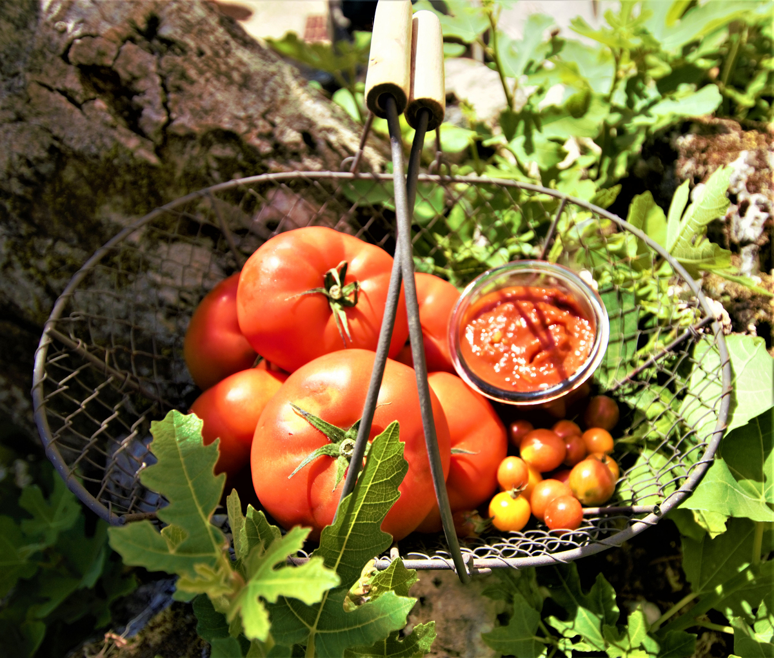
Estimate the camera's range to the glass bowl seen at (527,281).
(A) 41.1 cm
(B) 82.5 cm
(A)
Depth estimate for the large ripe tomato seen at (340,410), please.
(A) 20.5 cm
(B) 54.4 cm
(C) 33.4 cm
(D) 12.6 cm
(C)
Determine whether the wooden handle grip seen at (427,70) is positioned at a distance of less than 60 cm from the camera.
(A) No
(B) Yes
(B)
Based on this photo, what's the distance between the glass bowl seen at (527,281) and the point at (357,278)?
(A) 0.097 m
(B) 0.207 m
(A)
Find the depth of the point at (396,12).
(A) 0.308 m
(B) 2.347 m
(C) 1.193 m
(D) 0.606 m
(A)
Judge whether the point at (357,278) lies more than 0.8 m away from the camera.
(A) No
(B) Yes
(A)
